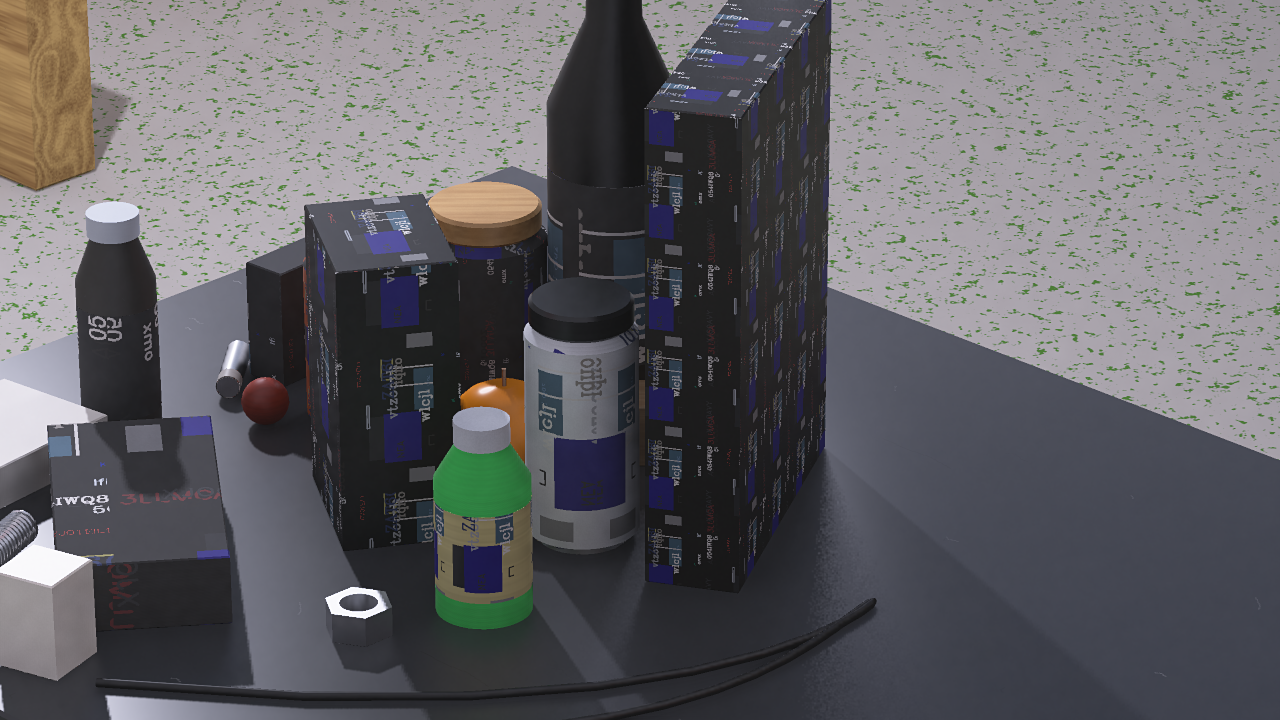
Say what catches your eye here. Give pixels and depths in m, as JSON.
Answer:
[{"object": "ball", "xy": [265, 401], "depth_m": 2.912}, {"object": "nut", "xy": [359, 616], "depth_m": 2.677}]

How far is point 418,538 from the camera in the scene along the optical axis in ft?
9.153

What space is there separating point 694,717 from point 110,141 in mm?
2870

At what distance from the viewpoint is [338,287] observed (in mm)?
2717

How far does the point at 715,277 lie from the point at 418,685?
0.857 ft

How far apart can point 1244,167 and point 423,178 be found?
0.851m

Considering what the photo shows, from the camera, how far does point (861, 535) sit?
2800 millimetres

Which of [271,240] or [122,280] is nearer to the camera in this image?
[122,280]

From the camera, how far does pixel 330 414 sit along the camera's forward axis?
277.9cm

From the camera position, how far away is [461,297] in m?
2.900

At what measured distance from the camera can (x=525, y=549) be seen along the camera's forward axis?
8.843ft

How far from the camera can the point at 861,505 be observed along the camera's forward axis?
9.296 feet

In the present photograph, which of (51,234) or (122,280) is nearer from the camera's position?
(122,280)

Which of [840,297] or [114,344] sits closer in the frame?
[114,344]

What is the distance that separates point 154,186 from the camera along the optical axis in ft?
17.326

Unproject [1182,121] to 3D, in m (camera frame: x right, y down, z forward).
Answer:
(0.575, -0.253, 5.439)

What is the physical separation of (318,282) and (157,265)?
7.687 feet

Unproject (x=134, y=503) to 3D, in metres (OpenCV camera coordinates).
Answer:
(-0.271, 0.077, 2.747)
